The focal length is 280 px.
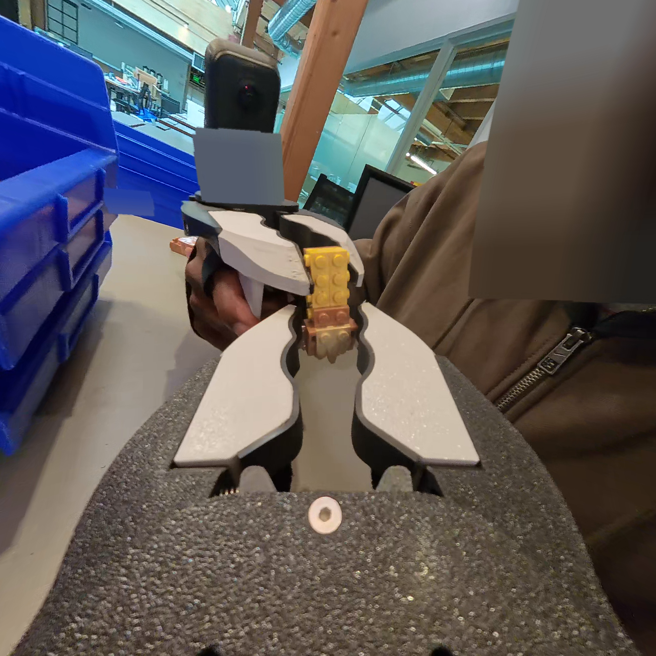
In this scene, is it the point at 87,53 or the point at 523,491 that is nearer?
the point at 523,491

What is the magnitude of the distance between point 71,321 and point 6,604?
13.6 centimetres

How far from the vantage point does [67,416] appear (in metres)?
0.168

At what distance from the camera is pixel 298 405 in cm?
7.7

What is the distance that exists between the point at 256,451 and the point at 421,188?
0.404m

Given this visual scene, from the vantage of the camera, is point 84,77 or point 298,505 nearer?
point 298,505

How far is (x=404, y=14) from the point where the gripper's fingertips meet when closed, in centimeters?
439.7

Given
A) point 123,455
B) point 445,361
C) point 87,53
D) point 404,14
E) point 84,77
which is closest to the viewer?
point 123,455

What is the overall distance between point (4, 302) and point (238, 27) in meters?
6.968

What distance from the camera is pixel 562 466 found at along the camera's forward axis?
177mm

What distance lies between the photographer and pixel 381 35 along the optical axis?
323.8 cm

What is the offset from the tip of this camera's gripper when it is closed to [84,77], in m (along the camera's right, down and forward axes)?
(-0.170, -0.167, 0.049)

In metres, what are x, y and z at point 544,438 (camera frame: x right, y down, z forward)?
(0.143, 0.073, 0.182)

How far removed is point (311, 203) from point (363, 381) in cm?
169.3

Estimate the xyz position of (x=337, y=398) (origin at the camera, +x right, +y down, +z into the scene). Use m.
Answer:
(0.010, 0.074, 0.289)

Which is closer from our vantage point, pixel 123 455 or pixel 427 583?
pixel 427 583

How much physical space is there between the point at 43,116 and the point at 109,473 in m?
0.274

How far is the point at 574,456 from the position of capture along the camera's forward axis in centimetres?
17.3

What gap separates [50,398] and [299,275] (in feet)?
0.606

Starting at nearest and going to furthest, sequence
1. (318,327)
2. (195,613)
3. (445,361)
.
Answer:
(195,613)
(445,361)
(318,327)

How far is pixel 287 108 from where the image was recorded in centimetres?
145.1

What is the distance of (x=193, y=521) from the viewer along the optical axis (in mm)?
49

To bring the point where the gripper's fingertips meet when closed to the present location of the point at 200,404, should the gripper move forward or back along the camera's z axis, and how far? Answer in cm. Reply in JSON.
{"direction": "back", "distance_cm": 6.8}

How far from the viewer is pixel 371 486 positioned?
8.51 inches

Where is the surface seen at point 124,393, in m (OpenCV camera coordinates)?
(-0.145, 0.046, 0.196)

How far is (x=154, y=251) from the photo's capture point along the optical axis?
1.256 ft

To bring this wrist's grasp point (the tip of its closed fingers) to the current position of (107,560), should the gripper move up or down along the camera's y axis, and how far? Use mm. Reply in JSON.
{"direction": "down", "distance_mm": 50}
